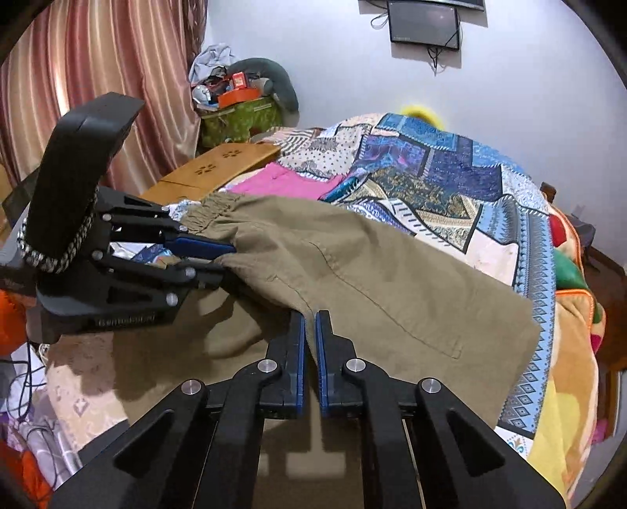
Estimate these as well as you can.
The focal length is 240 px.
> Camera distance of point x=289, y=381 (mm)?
74 millimeters
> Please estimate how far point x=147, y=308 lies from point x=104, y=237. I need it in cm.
5.3 centimeters
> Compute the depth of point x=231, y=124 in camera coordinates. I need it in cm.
136.6 centimeters
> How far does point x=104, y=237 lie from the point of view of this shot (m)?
0.103 meters
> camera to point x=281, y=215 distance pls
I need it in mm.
234 millimeters
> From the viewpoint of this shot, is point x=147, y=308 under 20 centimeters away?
yes
